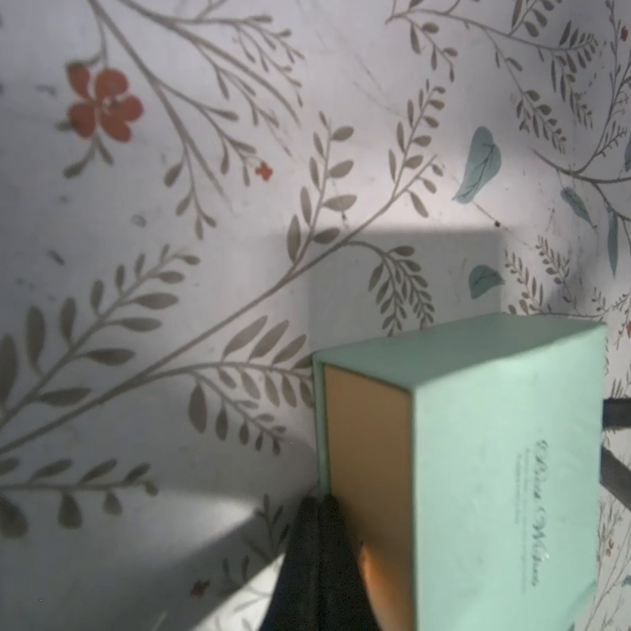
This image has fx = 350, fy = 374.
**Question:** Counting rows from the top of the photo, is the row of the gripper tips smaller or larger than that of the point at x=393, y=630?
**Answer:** Smaller

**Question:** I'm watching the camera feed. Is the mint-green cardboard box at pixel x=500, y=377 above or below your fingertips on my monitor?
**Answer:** Above

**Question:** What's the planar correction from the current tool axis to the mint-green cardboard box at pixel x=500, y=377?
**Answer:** Right: 4 cm; up: 4 cm

